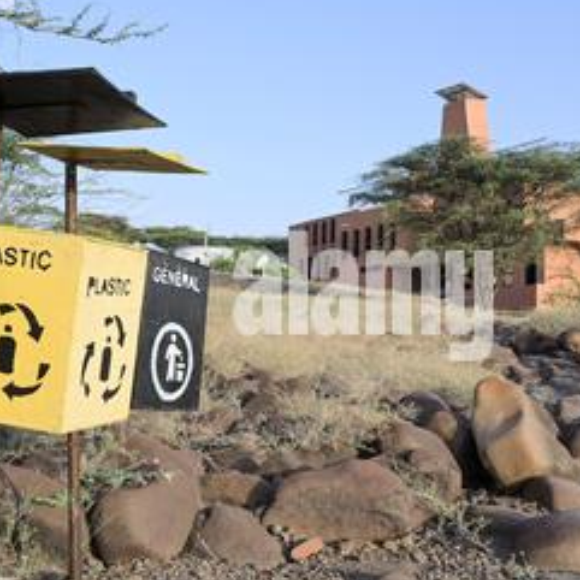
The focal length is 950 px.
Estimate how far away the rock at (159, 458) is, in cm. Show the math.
Edges: (125, 442), (203, 471)
True span ≈ 39.4 cm
Span in the image = sqrt((203 - 125)^2 + (471 - 442)^2) = 83 px
Distance from the camera = focal length * true span / span in the image = 950 * 39.4 / 83 = 451.0 cm
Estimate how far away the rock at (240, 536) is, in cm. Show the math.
Edges: (198, 525), (284, 558)
True span ≈ 38.0 cm
Span in the image = sqrt((284 - 198)^2 + (558 - 525)^2) = 92 px
Distance from the camera = focal length * true span / span in the image = 950 * 38.0 / 92 = 392.4 cm
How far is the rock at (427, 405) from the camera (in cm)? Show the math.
Edges: (398, 407), (450, 407)
True span ≈ 32.8 cm
Span in the image = 450 - 398 = 52 px
Distance from the camera = focal length * true span / span in the image = 950 * 32.8 / 52 = 599.2 cm
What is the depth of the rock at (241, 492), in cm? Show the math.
Edges: (201, 483), (272, 493)
True span ≈ 33.7 cm
Span in the image = sqrt((272 - 201)^2 + (493 - 483)^2) = 72 px
Distance from the camera = focal length * true span / span in the image = 950 * 33.7 / 72 = 444.7 cm
